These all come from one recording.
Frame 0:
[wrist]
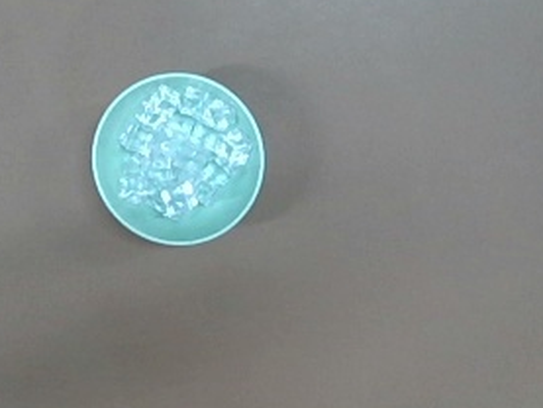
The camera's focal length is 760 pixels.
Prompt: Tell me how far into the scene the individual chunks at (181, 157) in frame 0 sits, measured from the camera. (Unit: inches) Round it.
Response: 24 inches

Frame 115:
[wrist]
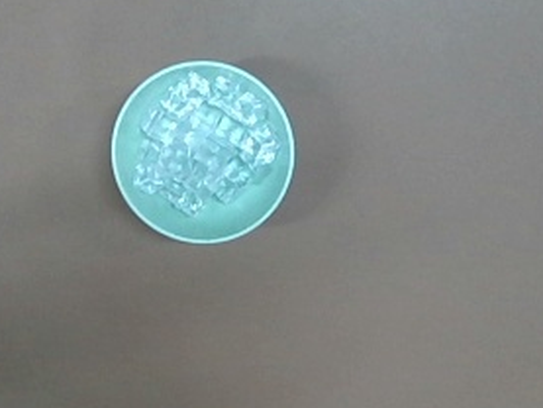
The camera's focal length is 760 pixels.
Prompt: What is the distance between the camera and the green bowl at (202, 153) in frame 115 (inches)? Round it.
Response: 23 inches

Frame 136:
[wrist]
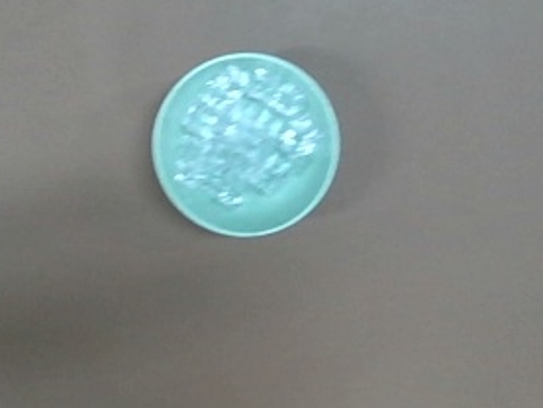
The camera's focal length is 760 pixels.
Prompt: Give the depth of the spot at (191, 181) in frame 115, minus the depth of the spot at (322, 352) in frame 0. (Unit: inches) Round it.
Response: -3 inches

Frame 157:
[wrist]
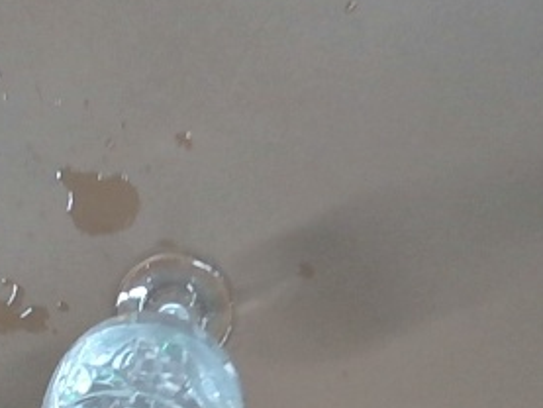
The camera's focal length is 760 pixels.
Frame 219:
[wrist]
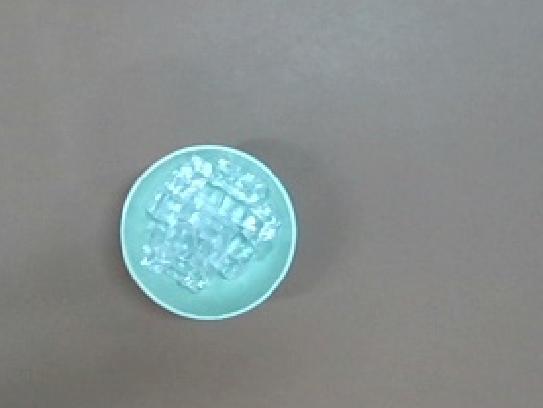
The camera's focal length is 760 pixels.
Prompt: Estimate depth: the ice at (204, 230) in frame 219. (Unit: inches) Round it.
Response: 24 inches

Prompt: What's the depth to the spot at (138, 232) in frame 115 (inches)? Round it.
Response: 24 inches

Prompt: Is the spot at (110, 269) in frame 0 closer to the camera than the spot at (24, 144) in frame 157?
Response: no

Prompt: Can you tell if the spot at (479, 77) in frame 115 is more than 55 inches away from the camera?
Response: no

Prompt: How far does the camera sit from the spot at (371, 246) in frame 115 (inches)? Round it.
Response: 24 inches

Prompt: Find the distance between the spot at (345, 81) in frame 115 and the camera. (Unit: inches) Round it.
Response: 23 inches

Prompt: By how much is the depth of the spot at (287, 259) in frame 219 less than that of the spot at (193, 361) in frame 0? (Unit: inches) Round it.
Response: 3 inches

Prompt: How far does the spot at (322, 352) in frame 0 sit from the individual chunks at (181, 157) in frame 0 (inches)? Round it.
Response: 8 inches

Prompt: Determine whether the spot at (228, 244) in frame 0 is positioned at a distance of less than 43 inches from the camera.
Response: yes

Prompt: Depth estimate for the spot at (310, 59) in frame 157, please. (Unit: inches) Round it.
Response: 17 inches

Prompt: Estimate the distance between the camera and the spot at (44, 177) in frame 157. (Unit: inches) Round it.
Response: 17 inches

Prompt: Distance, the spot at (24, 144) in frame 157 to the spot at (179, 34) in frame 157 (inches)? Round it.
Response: 4 inches

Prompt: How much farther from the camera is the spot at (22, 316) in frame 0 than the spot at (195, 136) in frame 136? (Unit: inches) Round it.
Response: 3 inches

